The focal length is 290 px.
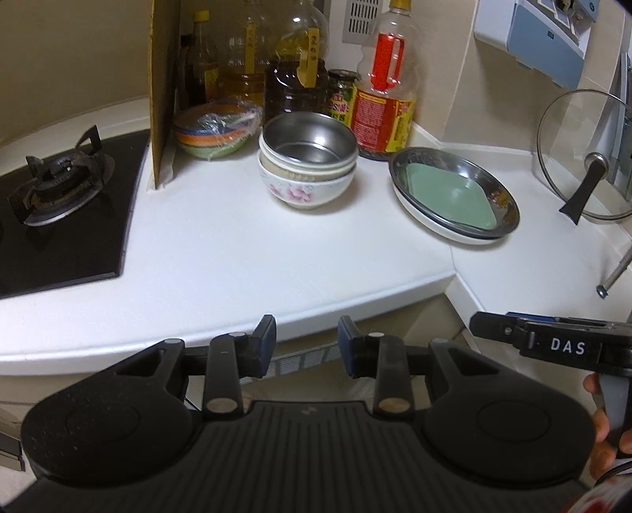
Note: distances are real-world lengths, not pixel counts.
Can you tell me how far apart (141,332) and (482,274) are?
0.40 m

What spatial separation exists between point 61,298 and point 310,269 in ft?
0.99

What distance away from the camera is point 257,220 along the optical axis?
36.4 centimetres

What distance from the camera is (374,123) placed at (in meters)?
0.45

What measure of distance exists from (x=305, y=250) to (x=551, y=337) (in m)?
0.26

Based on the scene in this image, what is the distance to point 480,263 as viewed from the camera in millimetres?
345

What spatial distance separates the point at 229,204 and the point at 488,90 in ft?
1.62

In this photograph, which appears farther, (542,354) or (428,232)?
(428,232)

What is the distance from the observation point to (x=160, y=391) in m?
0.06

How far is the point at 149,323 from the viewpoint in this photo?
25.2 cm

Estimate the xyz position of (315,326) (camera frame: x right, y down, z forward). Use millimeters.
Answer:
(7, 79, 292)

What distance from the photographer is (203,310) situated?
0.885 ft

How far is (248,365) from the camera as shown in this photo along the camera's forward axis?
0.09m

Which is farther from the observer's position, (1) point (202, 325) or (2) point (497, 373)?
(1) point (202, 325)

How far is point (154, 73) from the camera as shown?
0.941ft

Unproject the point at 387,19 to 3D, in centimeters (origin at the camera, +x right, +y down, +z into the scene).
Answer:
(12.4, -36.0, 34.5)

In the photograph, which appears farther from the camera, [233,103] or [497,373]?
[233,103]

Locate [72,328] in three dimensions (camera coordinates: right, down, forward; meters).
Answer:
(-0.252, 0.085, 0.231)

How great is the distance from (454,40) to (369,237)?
0.38m

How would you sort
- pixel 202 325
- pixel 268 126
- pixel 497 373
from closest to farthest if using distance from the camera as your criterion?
pixel 497 373, pixel 202 325, pixel 268 126

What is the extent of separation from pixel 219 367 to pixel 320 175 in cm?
26.2

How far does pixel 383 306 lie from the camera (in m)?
0.32

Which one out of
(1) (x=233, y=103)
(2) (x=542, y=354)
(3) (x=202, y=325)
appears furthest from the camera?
(1) (x=233, y=103)
